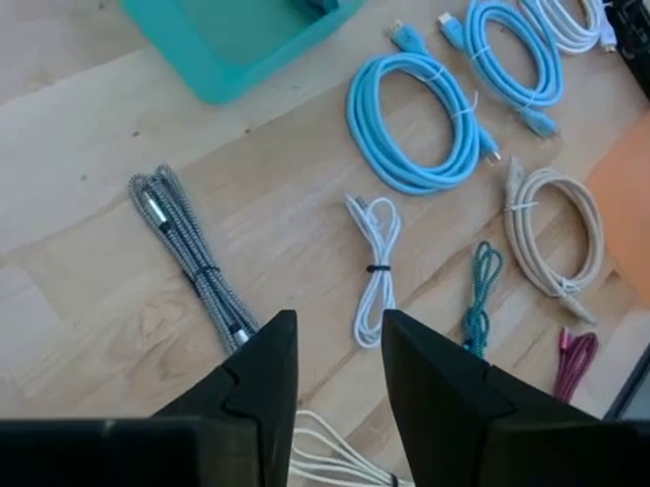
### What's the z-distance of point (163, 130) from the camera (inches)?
12 in

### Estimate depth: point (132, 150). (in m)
0.30 m

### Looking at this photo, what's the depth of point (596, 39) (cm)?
58 cm

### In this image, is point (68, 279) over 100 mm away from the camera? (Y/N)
Y

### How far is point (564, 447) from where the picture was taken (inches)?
2 in

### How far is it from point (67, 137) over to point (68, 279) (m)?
0.10 m

